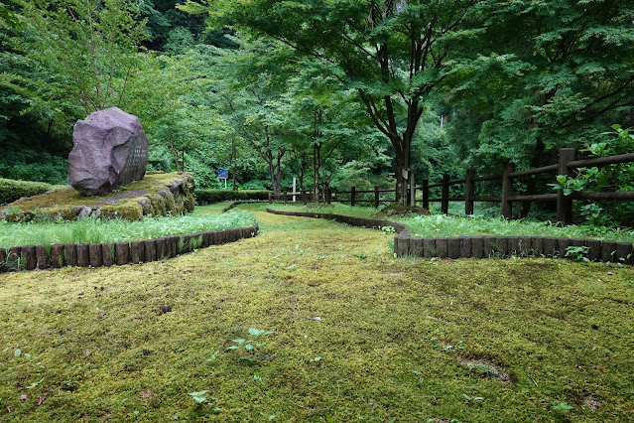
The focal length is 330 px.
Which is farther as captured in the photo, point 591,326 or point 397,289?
point 397,289

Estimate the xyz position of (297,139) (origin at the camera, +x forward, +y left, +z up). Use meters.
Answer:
(13.40, 0.81, 2.95)

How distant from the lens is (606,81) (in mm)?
7719

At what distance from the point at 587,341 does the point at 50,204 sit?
8.00 metres

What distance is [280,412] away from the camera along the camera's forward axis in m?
1.26

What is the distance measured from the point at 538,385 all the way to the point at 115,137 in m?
8.12

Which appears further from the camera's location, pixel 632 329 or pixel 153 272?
pixel 153 272

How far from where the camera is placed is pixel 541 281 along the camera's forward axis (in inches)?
99.0

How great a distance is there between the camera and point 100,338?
5.91 ft

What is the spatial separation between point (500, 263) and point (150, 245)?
11.4 ft

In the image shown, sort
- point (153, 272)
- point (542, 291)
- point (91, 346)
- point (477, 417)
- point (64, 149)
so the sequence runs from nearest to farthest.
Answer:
point (477, 417) < point (91, 346) < point (542, 291) < point (153, 272) < point (64, 149)

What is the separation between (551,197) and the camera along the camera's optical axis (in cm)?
434

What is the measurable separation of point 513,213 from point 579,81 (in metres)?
4.52

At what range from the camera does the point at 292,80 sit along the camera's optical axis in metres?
7.46

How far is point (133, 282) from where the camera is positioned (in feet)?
8.84

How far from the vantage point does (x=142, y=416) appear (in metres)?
1.25

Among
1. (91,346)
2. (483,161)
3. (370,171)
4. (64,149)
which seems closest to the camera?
(91,346)

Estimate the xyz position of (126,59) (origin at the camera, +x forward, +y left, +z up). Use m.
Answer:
(10.84, 6.32, 5.05)

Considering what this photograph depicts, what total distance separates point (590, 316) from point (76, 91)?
507 inches

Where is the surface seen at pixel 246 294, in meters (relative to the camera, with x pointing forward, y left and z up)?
(2.44, 0.53, -0.62)

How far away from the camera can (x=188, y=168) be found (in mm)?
24281

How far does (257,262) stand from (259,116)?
13.6m

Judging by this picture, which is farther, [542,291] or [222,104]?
[222,104]
